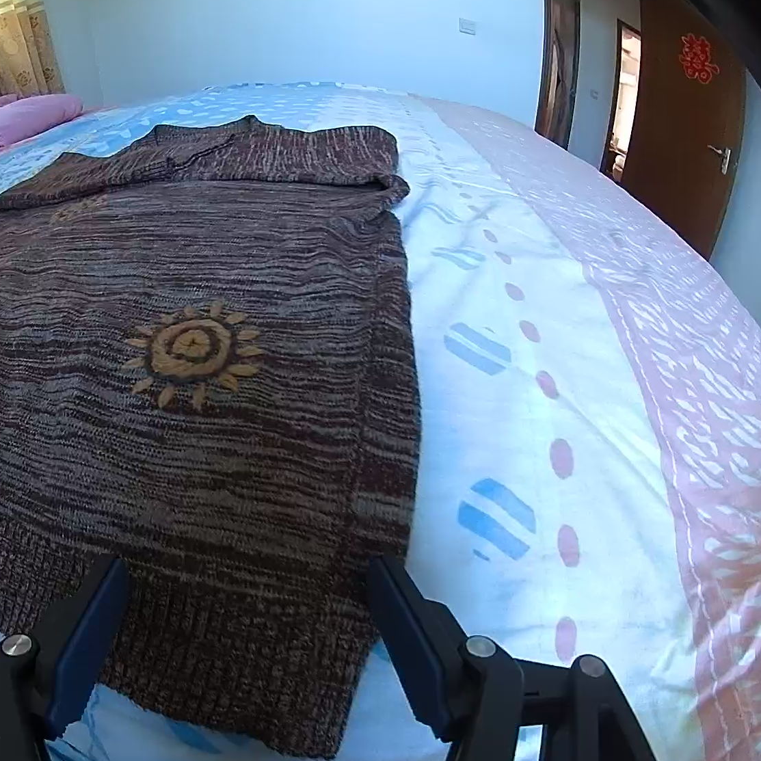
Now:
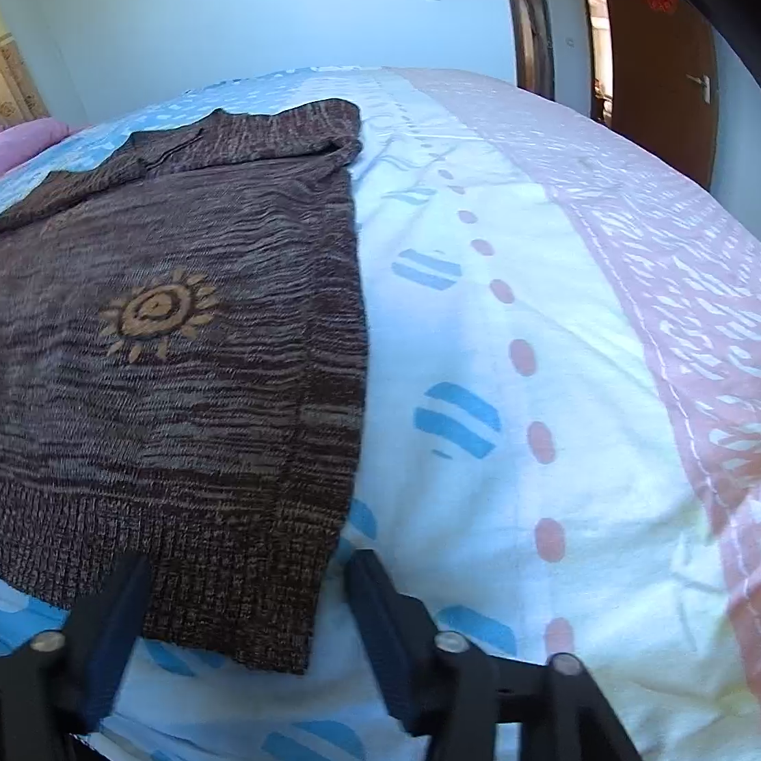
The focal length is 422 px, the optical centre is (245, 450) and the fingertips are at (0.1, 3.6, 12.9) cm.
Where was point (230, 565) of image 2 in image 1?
[270, 655]
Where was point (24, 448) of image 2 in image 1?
[26, 484]
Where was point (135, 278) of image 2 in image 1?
[164, 303]
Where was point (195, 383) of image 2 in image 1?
[236, 445]
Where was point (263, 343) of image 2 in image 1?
[312, 411]
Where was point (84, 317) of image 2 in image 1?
[106, 341]
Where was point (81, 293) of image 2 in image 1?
[101, 309]
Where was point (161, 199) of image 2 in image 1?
[190, 210]
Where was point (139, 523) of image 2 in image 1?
[168, 598]
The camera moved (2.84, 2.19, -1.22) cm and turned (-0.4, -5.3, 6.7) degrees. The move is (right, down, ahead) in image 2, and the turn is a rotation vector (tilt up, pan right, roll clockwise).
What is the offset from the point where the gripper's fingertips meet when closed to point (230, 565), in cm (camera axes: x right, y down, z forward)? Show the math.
Same point in image 1: (270, 655)
Lens distortion: noticeable, but triangulation still works here
With the camera's turn undone = (270, 655) rotated by (0.4, 5.3, -6.7) degrees = (333, 647)
Disparity in x = 333 - 230 = 103 px
Pixels from centre = 333 - 245 = 88 px
Depth = (focal length × move right - pixels from centre × move ahead) / disparity = (422 × 2.84 - 88 × (-1.22)) / 103 = (1198.48 - (-107.36)) / 103 = 1305.84 / 103 = 12.7 cm
Right of the camera = (x - centre x) × depth / focal length = (230 - 245) × 12.7 / 422 = -0.5 cm
Down from the camera = (y - centre y) × depth / focal length = (565 - 450) × 12.7 / 422 = 3.5 cm
Offset = (right, down, depth) - fingertips = (-0.5, 3.5, 12.7) - (0.1, 3.6, 12.9) = (-0.6, -0.1, -0.2) cm
If I closed now, would that point be between the fingertips? yes
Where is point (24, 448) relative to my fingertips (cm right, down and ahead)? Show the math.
Same point in image 1: (26, 484)
Lens distortion: too large to triangulate
Depth ≈ 16.3 cm
Right of the camera ≈ -9.5 cm
Down from the camera ≈ -0.1 cm
Offset = (right, down, depth) - fingertips = (-9.5, -0.1, 16.3) - (0.1, 3.6, 12.9) = (-9.6, -3.7, 3.4) cm
If I closed now, would that point be between the fingertips? no
